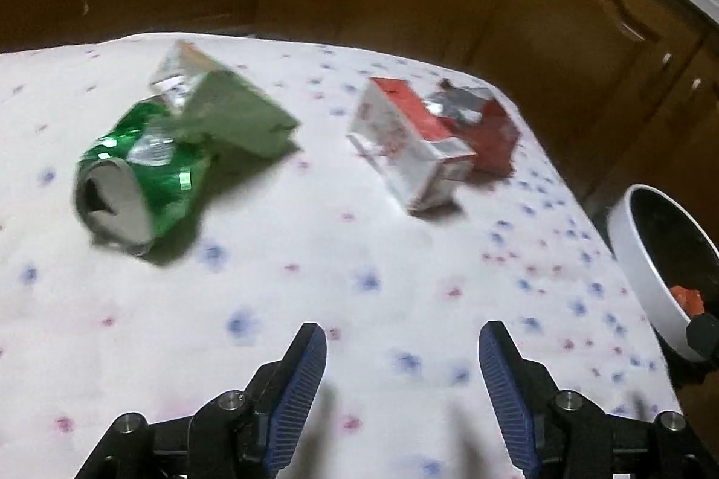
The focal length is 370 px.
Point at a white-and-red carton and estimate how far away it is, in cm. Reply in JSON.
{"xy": [411, 148], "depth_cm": 21.7}
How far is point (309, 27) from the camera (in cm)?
107.2
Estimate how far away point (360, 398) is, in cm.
15.1
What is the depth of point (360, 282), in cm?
19.1
